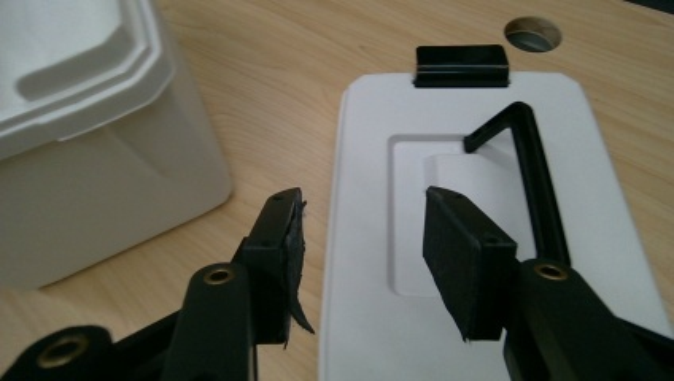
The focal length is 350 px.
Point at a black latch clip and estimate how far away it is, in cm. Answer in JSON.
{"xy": [461, 64], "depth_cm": 25.1}
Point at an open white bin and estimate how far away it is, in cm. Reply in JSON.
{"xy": [96, 159], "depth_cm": 16.7}
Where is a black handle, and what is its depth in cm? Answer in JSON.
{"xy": [541, 183], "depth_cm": 14.6}
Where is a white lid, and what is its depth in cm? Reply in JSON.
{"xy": [445, 119], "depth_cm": 24.6}
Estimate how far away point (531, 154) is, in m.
0.153
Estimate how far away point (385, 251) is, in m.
0.208
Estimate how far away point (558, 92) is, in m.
0.252
